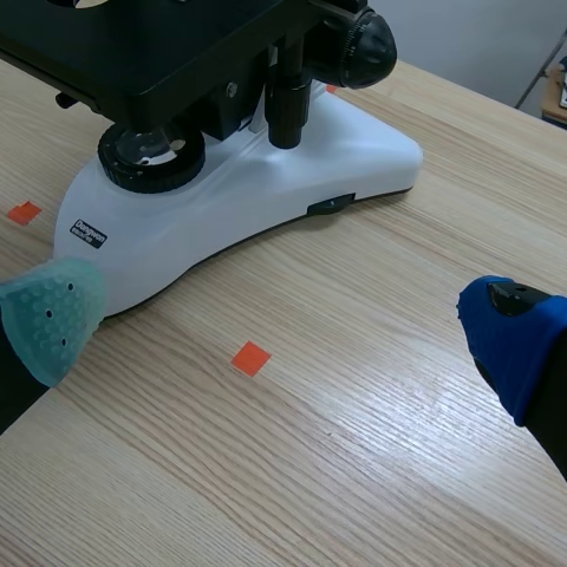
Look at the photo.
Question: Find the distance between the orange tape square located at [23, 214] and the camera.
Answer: About 13.7 inches.

